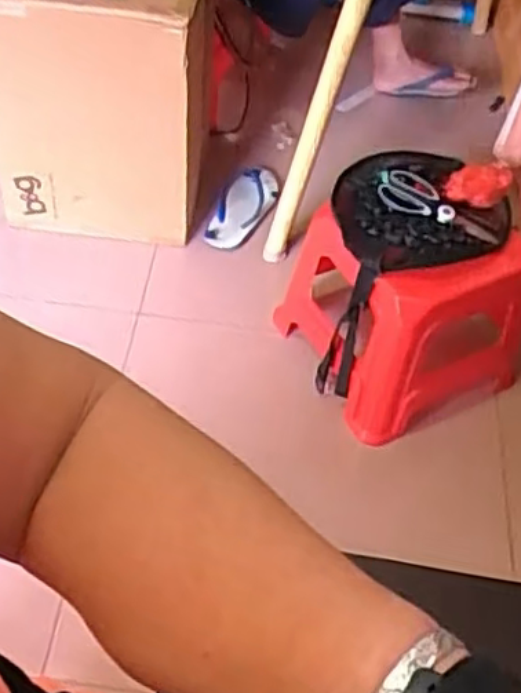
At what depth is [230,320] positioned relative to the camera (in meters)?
1.51

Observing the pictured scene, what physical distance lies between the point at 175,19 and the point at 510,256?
603 mm

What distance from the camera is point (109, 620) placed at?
322 mm

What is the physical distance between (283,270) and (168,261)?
0.716 feet

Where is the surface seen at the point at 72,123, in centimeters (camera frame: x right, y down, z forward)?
(-32.2, -38.2, 141.7)

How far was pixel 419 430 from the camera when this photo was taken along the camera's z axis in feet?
4.31

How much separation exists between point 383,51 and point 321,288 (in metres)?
0.69

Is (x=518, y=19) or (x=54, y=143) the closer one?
(x=54, y=143)

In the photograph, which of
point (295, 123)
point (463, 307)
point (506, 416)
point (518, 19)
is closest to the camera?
point (463, 307)

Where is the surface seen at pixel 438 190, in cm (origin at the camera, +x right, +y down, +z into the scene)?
(26.7, -23.4, 126.4)

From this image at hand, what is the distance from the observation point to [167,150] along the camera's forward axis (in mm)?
1440

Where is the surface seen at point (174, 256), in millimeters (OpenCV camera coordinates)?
(-164, -171, 1595)

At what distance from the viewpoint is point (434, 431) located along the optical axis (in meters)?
1.31

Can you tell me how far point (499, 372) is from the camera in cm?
135.2

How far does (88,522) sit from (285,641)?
88mm

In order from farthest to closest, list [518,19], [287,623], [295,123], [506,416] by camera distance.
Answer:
1. [518,19]
2. [295,123]
3. [506,416]
4. [287,623]

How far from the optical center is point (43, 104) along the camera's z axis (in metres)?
1.40

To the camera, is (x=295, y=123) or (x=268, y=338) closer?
(x=268, y=338)

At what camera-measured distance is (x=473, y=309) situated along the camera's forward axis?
3.940ft

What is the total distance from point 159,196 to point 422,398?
1.958 ft

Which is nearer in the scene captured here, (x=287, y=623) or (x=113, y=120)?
(x=287, y=623)

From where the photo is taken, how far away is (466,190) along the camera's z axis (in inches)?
49.23

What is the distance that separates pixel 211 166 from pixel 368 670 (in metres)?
1.68
